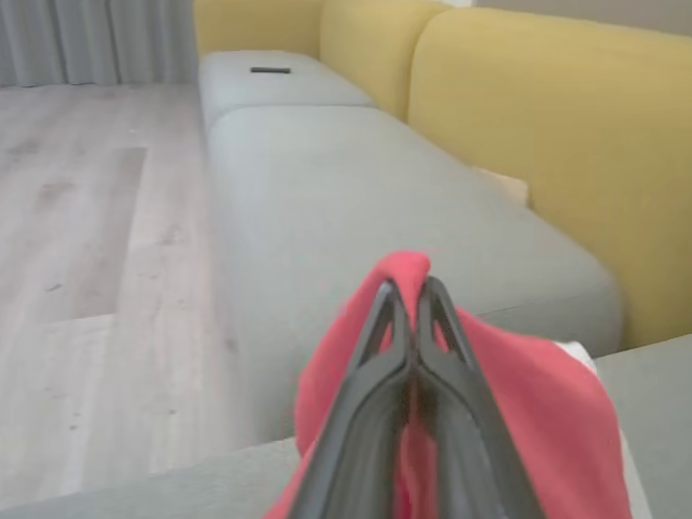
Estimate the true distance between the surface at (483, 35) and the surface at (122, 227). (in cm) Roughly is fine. My estimate is 118 centimeters.
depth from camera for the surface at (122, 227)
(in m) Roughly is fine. The depth is 1.54 meters.
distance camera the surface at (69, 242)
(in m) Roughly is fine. About 1.45 meters from the camera.
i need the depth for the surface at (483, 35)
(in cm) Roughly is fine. It's 116 centimeters away.
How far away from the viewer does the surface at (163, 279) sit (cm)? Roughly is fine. Maybe 129 centimeters.
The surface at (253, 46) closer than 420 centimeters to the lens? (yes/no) Yes
